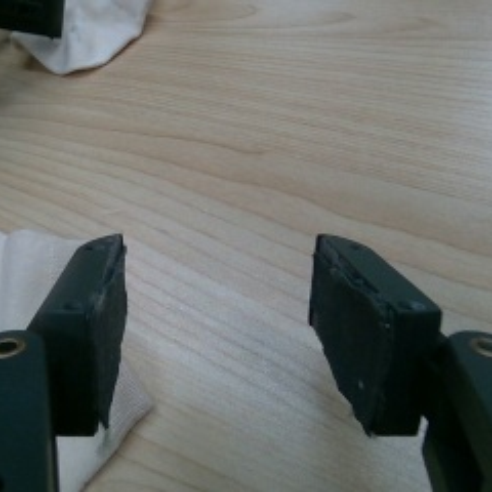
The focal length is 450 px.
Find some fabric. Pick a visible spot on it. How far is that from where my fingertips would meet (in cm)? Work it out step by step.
Where the fingertips would meet: at (219, 271), depth ≈ 11.2 cm
Fabric: at (103, 23), depth ≈ 25.2 cm
Forward = object depth − fingertip depth = 25.2 − 11.2 = 14.0 cm
Right of the fingertips ≈ -5.4 cm
Down from the fingertips ≈ -13.2 cm
Straight-line distance = √(forward² + right² + down²) = √(14.0² + (-5.4)² + (-13.2)²) = 20.0 cm
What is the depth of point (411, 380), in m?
0.072
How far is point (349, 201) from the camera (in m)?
0.154
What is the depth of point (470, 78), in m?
0.171
